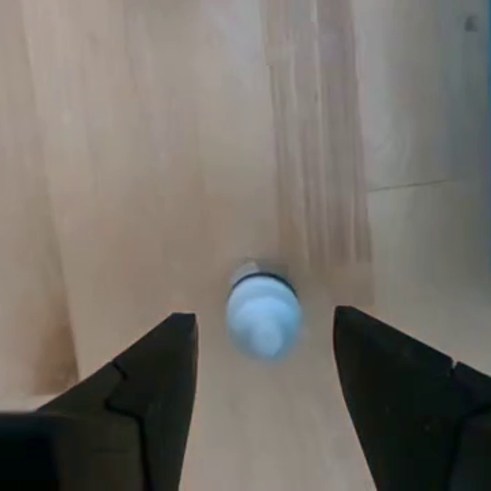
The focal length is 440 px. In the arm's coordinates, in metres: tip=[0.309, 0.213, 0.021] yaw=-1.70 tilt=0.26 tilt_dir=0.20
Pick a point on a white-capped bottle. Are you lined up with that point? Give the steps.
White-capped bottle: pixel (263, 314)
Going straight down, the gripper lands at: (266, 319)
Offset right in the picture ≈ -0.001 m
Offset up in the picture ≈ 0.001 m
Picture right, in the arm's axes = (cos(yaw), sin(yaw)) = (cos(-1.70), sin(-1.70)) = (-0.129, -0.992)
Picture up, in the arm's axes = (-sin(yaw), cos(yaw)) = (0.992, -0.129)
Move = offset right × picture right + offset up × picture up = -0.001 × (-0.129, -0.992) + 0.001 × (0.992, -0.129) = (0.001, 0.001) m
Target = tip + move = (0.309, 0.213) + (0.001, 0.001) = (0.310, 0.214) m
Length of the move = √(0.001² + 0.001²) = 0.001 m
Lined up (within 0.02 m)? 0.001 < 0.02, so yes
